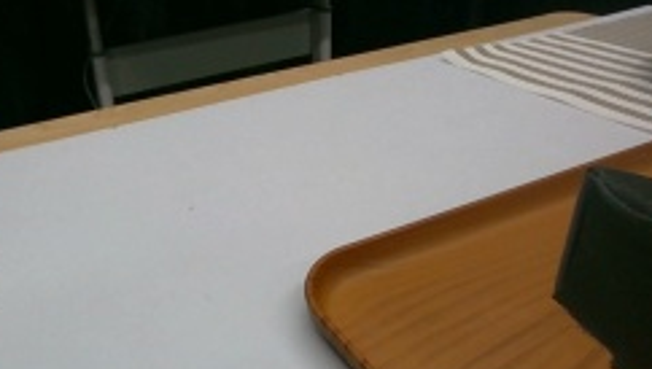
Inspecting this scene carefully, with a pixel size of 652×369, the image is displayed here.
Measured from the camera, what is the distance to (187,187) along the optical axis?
1.136ft

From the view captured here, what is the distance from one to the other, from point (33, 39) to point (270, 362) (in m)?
1.655

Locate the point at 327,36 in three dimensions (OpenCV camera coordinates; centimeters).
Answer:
(-0.3, -44.8, 181.8)

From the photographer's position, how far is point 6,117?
1618 mm

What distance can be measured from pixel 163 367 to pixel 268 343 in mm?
42

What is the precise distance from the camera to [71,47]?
5.347ft

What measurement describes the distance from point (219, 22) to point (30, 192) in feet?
5.256

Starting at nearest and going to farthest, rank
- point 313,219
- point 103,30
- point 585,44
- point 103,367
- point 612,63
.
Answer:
point 103,367 → point 313,219 → point 612,63 → point 585,44 → point 103,30

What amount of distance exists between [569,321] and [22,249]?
0.255 m

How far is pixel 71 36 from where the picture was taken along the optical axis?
1.620 meters

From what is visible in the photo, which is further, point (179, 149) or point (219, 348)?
point (179, 149)

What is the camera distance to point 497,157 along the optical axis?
38.3 centimetres

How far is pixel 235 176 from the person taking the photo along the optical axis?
1.177 feet

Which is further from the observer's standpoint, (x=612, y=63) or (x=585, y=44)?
(x=585, y=44)

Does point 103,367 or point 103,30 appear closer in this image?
point 103,367

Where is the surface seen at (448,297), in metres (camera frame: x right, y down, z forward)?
(0.050, 0.048, 0.257)

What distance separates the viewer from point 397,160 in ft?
1.246

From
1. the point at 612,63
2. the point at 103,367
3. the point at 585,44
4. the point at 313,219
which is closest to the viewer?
the point at 103,367

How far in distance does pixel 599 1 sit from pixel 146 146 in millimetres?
1217

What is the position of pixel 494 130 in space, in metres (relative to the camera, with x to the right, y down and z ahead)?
(0.111, -0.036, 0.419)

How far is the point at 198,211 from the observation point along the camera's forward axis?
1.052 ft

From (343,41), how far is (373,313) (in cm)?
180.5

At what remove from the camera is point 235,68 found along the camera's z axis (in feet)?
5.810
